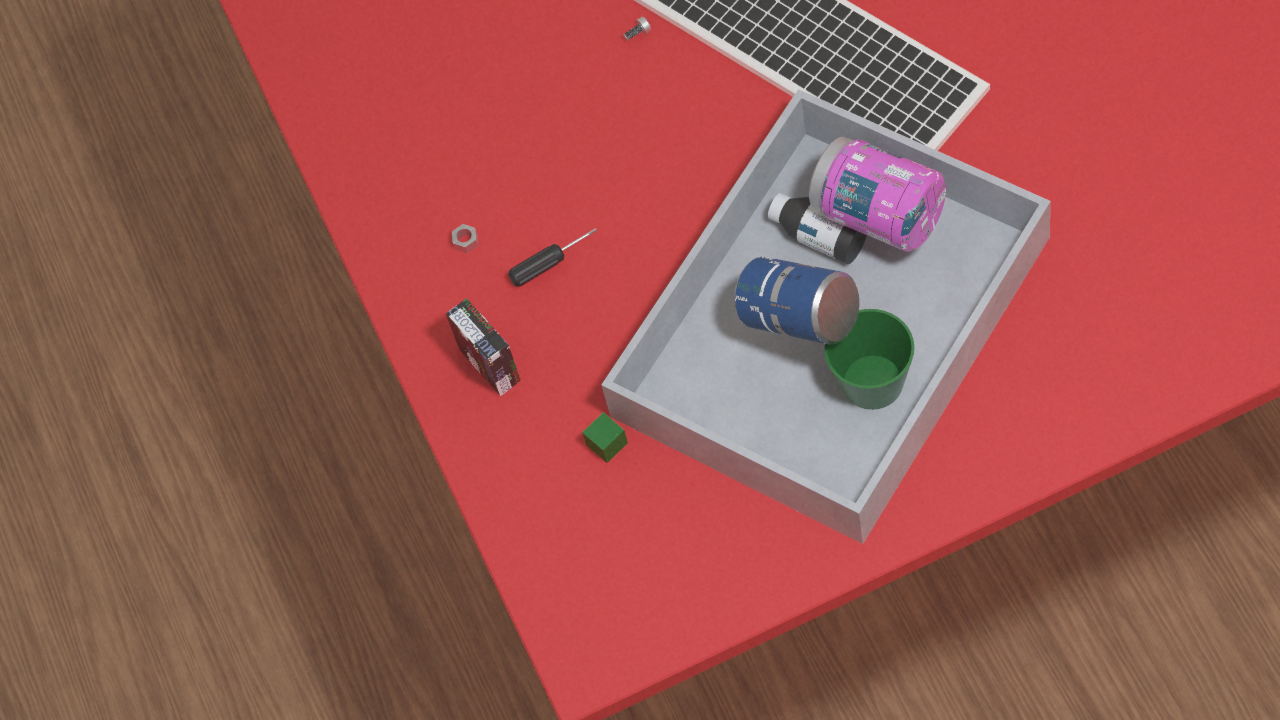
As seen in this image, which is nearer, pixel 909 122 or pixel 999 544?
pixel 909 122

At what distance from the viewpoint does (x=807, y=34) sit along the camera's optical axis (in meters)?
3.016

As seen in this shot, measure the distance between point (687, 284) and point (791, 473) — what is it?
0.258 meters

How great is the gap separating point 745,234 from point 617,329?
0.173m

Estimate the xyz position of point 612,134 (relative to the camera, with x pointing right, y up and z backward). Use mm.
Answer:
(-30, 248, -3007)

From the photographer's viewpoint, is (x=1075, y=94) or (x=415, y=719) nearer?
(x=1075, y=94)

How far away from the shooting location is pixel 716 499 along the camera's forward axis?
2789 mm

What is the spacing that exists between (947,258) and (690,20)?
0.415 meters

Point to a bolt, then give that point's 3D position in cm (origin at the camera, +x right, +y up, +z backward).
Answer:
(638,29), at (-0.2, 36.8, -305.2)

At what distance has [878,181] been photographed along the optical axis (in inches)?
109.59

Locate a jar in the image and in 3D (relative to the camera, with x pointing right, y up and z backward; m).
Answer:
(877,193), at (0.241, 0.169, -2.781)

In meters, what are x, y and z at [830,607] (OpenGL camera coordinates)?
(0.191, -0.248, -2.741)

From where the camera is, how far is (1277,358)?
278.6 centimetres

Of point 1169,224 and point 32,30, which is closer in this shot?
point 1169,224

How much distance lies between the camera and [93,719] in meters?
3.567

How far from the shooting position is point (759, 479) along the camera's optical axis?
2756 millimetres

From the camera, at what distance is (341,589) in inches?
142.11

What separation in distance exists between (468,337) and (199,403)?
1.046 metres

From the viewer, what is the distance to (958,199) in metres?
2.905
